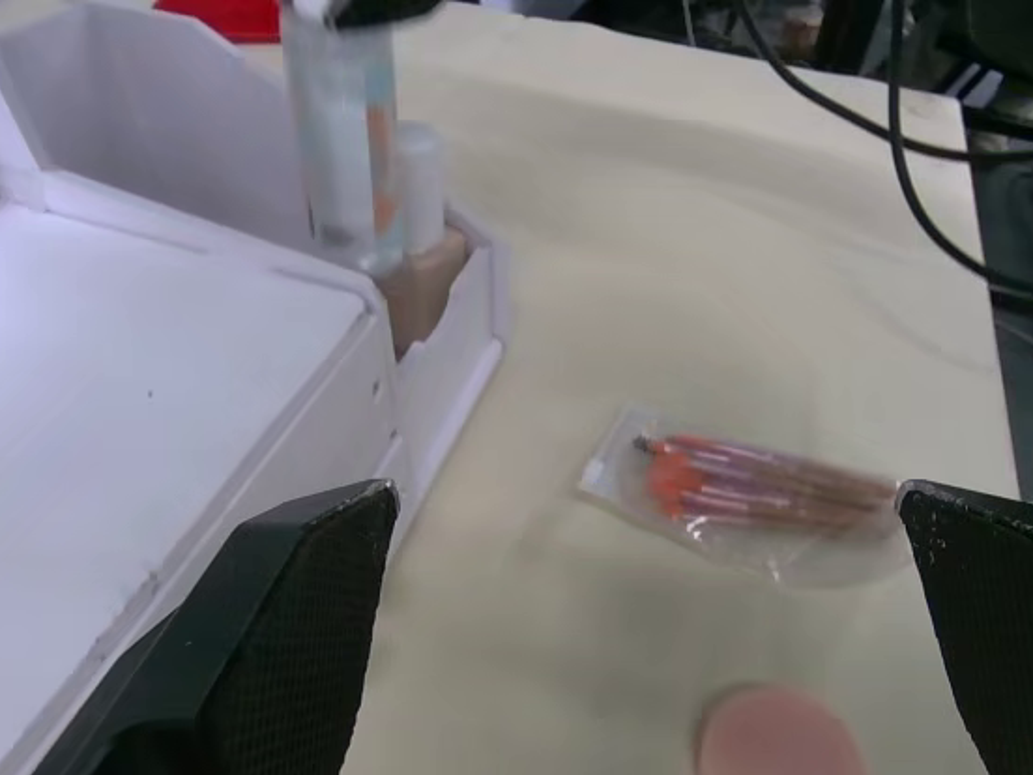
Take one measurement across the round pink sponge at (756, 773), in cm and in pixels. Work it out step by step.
True span: about 5.6 cm
Opposite edges: (698, 773), (863, 773)
Apparent span = 863 - 698 = 165 px
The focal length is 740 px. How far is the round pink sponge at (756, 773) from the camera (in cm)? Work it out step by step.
Distance = focal length * true span / apparent span = 740 * 5.6 / 165 = 25.1 cm
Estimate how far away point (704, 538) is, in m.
0.32
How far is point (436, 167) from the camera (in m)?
0.29
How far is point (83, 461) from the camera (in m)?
0.18
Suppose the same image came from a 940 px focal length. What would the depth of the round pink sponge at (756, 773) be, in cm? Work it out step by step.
Distance = focal length * true span / apparent span = 940 * 5.6 / 165 = 31.9 cm
